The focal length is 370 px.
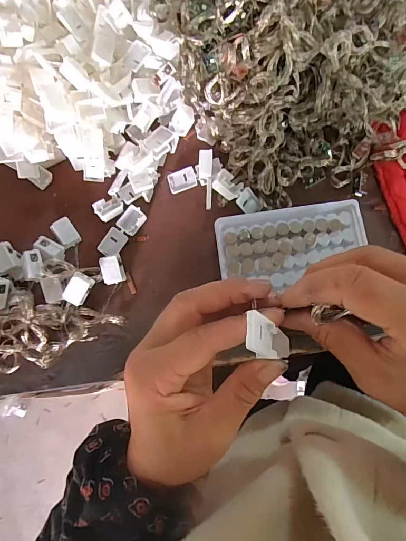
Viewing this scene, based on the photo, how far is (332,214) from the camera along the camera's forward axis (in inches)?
13.06

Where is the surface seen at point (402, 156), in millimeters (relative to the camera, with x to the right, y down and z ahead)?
(186, -106, 339)

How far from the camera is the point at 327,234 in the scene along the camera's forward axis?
0.329 m

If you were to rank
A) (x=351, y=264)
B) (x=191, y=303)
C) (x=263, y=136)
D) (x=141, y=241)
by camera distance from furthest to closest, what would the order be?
(x=141, y=241), (x=263, y=136), (x=191, y=303), (x=351, y=264)

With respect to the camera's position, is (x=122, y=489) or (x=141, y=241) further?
(x=141, y=241)

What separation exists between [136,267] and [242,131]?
164mm

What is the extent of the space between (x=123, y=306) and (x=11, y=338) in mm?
103

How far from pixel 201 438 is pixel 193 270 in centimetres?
18.1

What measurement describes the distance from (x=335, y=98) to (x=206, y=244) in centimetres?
17.3

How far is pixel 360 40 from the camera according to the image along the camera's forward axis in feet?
1.013

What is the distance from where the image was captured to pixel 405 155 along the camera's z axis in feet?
1.116

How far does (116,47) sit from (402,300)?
1.105ft

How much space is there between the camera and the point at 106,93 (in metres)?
0.331

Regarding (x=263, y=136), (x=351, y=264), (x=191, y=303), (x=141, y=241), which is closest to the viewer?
(x=351, y=264)

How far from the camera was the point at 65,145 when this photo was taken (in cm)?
34.0

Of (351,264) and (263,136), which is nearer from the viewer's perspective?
(351,264)

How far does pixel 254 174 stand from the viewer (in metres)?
0.349

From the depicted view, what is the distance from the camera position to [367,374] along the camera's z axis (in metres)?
0.186

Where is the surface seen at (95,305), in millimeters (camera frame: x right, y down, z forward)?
(-103, 33, 351)

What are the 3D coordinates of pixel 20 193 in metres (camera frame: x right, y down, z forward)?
(-0.189, -0.079, 0.377)

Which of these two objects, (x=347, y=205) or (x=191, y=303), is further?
(x=347, y=205)

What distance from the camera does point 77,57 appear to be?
0.331m

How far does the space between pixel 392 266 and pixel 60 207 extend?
12.40 inches
